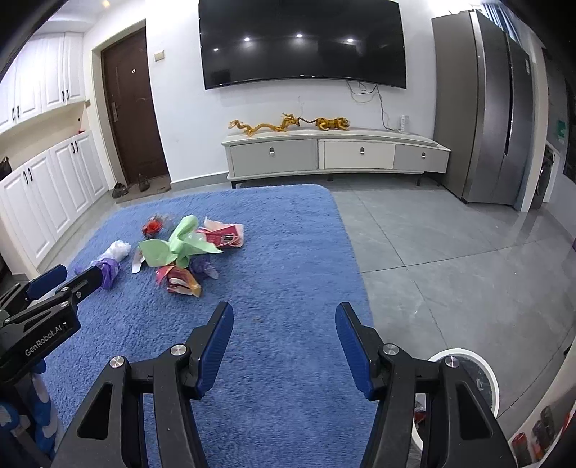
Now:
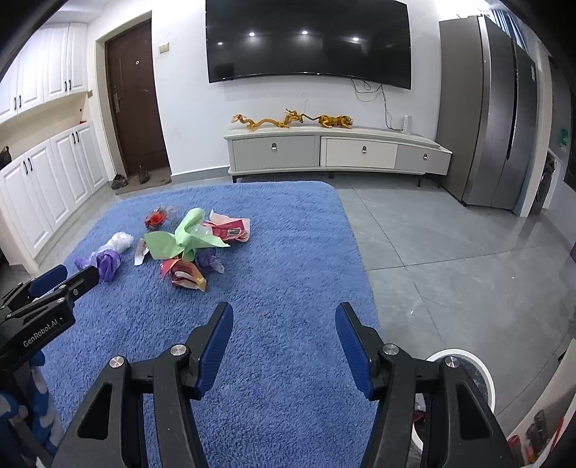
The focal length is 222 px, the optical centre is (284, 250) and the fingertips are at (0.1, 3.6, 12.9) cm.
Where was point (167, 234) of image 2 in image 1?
[161, 242]
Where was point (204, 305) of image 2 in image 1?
[198, 310]
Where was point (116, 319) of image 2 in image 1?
[114, 325]
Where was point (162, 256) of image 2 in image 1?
[157, 263]
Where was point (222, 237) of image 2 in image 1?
[216, 244]
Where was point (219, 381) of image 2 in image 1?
[215, 383]
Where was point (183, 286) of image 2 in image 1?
[178, 292]
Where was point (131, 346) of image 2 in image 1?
[129, 351]
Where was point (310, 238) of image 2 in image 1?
[304, 241]
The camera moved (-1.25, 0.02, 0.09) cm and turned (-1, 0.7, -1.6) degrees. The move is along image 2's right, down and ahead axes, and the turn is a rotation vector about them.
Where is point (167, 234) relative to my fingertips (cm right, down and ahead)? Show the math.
Same point in image 1: (161, 242)
Lens distortion: too large to triangulate
Estimated depth ~ 23.8 cm
Right of the camera ~ -14.0 cm
Down from the camera ~ -1.9 cm
Offset = (right, down, depth) - fingertips = (-14.0, -1.9, 23.8) - (0.1, 3.6, 12.9) = (-14.1, -5.5, 10.9) cm
Would closing now pinch that exact spot? no
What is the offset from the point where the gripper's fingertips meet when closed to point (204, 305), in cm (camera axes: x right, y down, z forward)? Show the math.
Same point in image 1: (198, 310)
Lens distortion: too large to triangulate
Estimated depth ~ 23.3 cm
Right of the camera ~ -9.0 cm
Down from the camera ~ 6.1 cm
Offset = (right, down, depth) - fingertips = (-9.0, 6.1, 23.3) - (0.1, 3.6, 12.9) = (-9.1, 2.5, 10.4) cm
Would closing now pinch that exact spot? no
